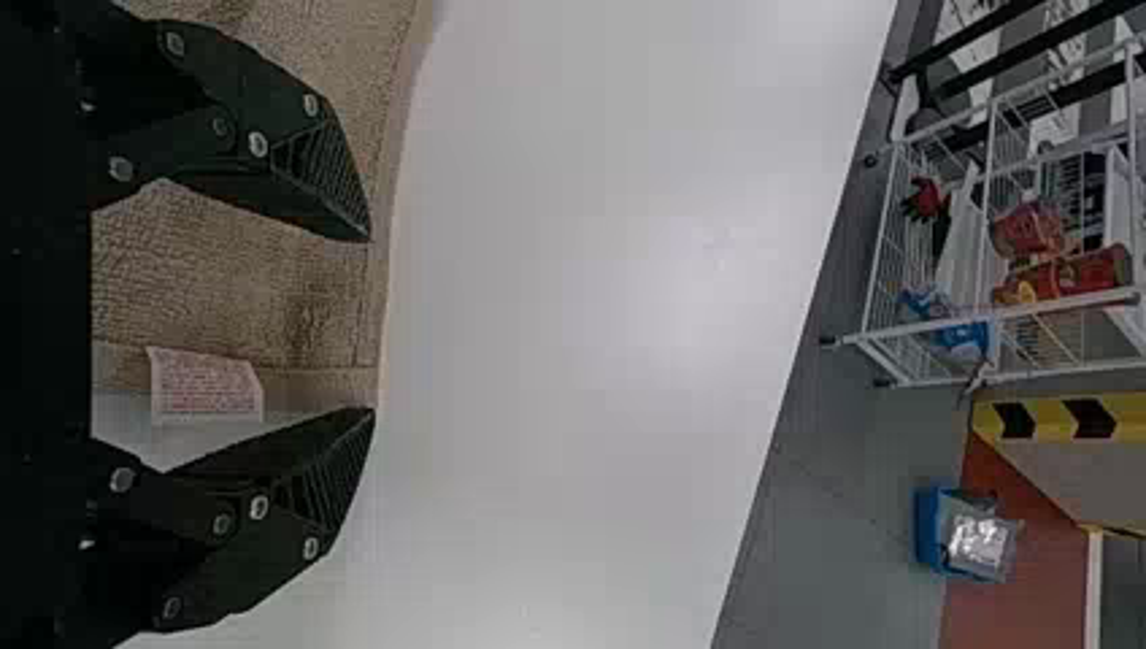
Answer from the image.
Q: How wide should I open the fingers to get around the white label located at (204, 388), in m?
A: About 0.019 meters.
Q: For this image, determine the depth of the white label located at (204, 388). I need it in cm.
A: Estimated at 17.2 centimeters.
